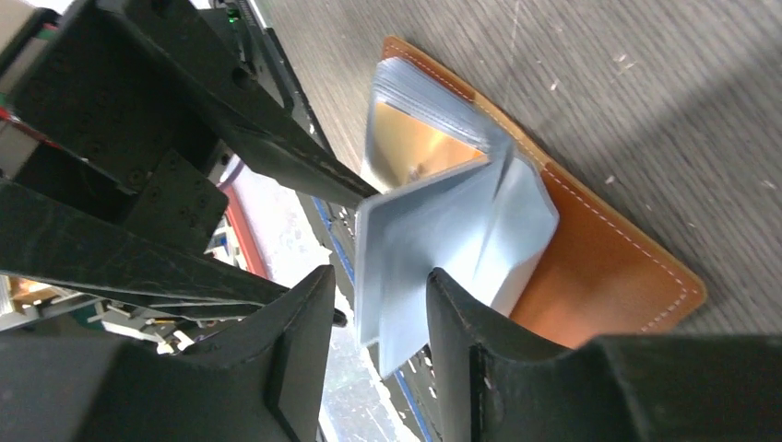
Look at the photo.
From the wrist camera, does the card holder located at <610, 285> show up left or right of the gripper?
right

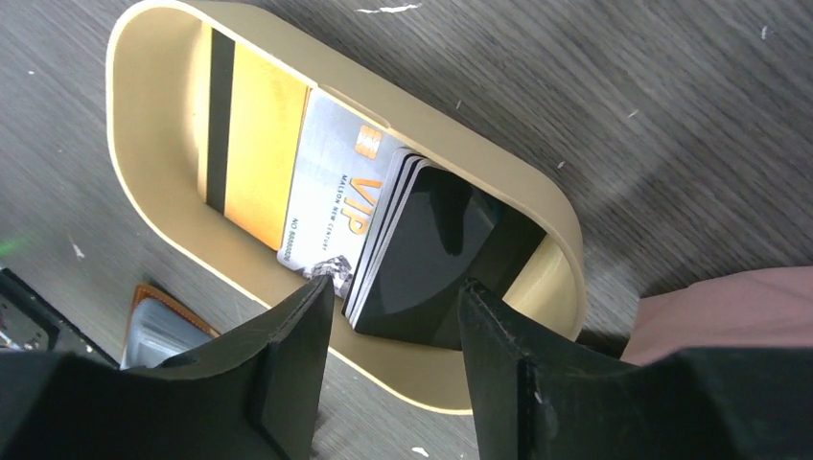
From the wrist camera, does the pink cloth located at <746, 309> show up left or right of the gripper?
right

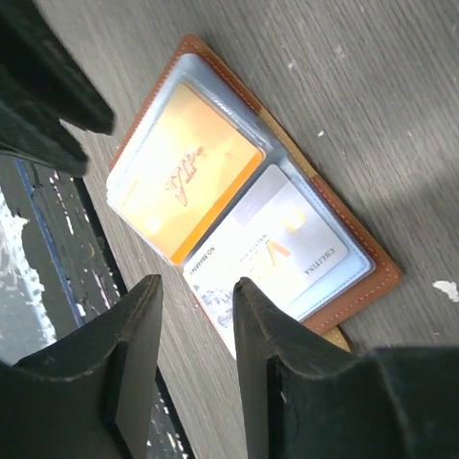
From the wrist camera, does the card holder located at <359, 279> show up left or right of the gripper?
right

